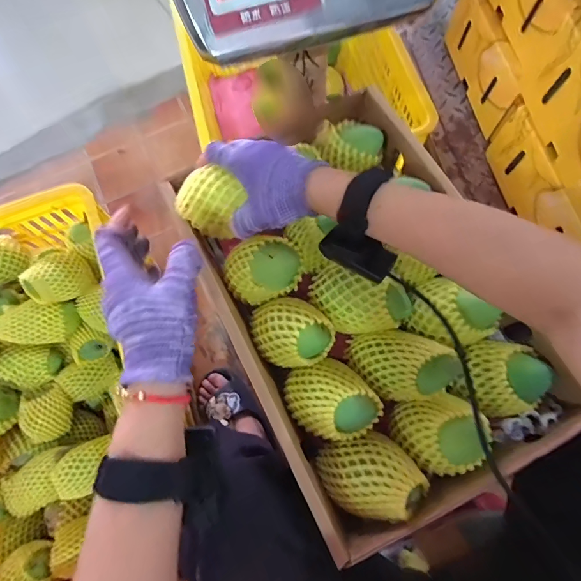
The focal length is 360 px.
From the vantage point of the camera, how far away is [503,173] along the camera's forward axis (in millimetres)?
655

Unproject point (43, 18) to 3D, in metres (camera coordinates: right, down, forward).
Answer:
(-1.209, -1.331, 1.777)

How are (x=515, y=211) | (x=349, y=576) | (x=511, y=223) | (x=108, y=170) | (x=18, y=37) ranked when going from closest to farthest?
(x=511, y=223) < (x=349, y=576) < (x=515, y=211) < (x=108, y=170) < (x=18, y=37)

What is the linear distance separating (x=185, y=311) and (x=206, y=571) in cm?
20.1

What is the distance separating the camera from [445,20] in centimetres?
81.1

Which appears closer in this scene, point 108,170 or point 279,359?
point 279,359

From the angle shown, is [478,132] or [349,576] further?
[478,132]

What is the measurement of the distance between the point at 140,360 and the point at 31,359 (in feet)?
1.751

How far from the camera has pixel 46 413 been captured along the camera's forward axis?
2.109 ft

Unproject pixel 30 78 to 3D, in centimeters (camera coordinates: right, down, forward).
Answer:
(-139.1, -113.2, 194.0)

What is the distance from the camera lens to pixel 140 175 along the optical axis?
97.4 cm

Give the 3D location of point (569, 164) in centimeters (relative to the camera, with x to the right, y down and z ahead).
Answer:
(40.1, -18.1, 52.1)

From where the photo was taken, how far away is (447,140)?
0.722m

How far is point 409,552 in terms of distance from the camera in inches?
17.28

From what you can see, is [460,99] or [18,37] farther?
[18,37]

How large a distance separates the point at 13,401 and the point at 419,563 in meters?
0.660

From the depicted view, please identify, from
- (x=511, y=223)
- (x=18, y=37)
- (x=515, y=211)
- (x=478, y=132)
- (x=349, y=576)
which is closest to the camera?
(x=511, y=223)

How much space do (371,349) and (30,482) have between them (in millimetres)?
602

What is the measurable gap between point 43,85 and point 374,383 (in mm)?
2446

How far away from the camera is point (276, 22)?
32.5 cm

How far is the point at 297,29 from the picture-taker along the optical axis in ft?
1.089

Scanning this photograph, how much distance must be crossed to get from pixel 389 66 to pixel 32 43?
6.657ft

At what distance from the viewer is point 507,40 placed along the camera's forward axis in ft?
2.072
